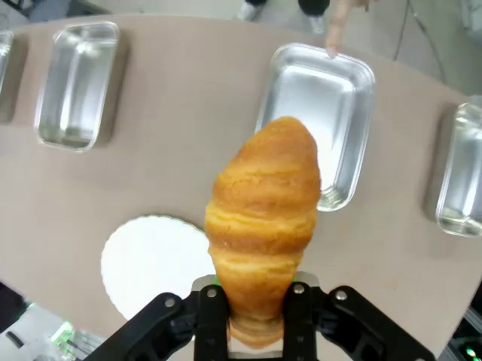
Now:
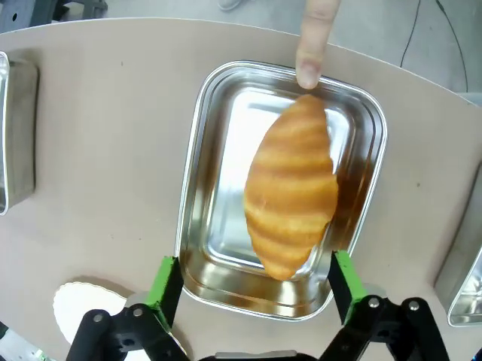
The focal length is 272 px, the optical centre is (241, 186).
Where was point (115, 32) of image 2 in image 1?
[199, 26]
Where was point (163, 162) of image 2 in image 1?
[233, 111]
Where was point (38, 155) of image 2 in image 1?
[120, 110]
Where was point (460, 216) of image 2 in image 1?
[433, 152]
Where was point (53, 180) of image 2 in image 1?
[133, 129]
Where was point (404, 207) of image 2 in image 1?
[392, 142]
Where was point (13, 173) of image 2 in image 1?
[104, 117]
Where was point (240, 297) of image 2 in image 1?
hidden
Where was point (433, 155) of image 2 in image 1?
[407, 109]
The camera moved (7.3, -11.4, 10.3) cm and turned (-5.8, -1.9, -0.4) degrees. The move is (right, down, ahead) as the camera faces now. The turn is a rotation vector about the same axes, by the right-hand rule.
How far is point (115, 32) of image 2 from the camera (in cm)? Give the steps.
Match in image 1: (199, 26)
Lens distortion: too large to triangulate
Depth ≈ 21.2 cm
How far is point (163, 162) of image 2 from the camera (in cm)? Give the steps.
Match in image 1: (233, 111)
Lens distortion: small
Without the rotation = (233, 111) rotated by (5.8, 1.9, 0.4) degrees = (243, 80)
Disparity in y = 80 − 162 = -82 px
Pixels from centre = 80 − 186 = -106 px
Depth = (focal length × move down − pixels from centre × move ahead) / disparity = (272 × (-11.4) − (-106) × 10.3) / (-82) = (-3100.8 − (-1091.8)) / (-82) = -2009 / (-82) = 24.5 cm
